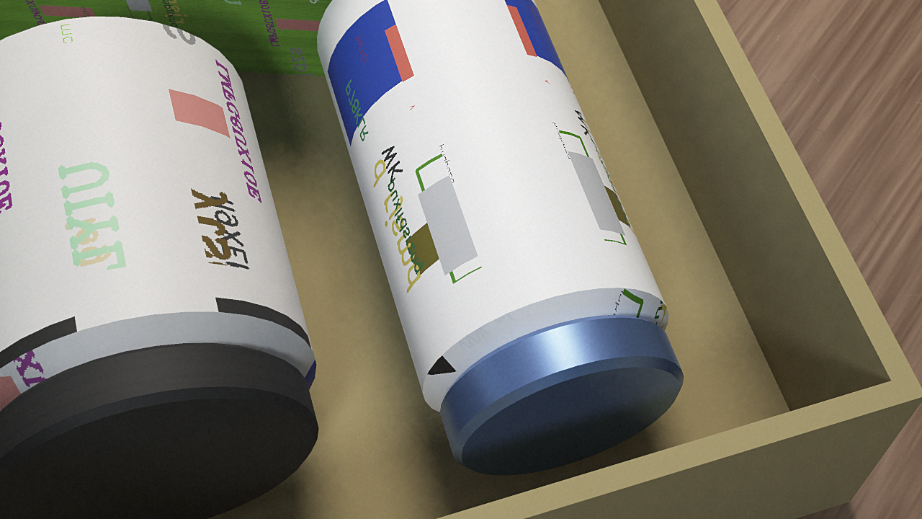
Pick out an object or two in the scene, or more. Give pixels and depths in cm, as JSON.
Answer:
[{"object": "jar", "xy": [140, 282], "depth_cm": 28.7}]

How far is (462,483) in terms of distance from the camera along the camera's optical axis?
35.1 centimetres

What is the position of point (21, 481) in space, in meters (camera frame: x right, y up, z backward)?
(-0.103, -0.052, -0.290)

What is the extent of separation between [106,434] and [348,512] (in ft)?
0.290

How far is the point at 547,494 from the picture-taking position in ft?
0.900

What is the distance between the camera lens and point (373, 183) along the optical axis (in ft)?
1.128

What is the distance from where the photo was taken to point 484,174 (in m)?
0.320

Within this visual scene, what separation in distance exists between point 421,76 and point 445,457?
10.9 cm

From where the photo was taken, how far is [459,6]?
0.349 metres

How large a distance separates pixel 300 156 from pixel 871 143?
7.41 inches

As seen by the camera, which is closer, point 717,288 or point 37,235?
point 37,235

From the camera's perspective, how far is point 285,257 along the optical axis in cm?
33.1

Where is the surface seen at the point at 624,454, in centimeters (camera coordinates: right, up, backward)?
(4.7, -5.6, -35.4)

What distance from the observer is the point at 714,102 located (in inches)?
13.74

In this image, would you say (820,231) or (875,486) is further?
(875,486)

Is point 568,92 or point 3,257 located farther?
point 568,92

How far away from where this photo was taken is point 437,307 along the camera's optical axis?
0.314m

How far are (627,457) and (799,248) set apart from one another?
8.0cm
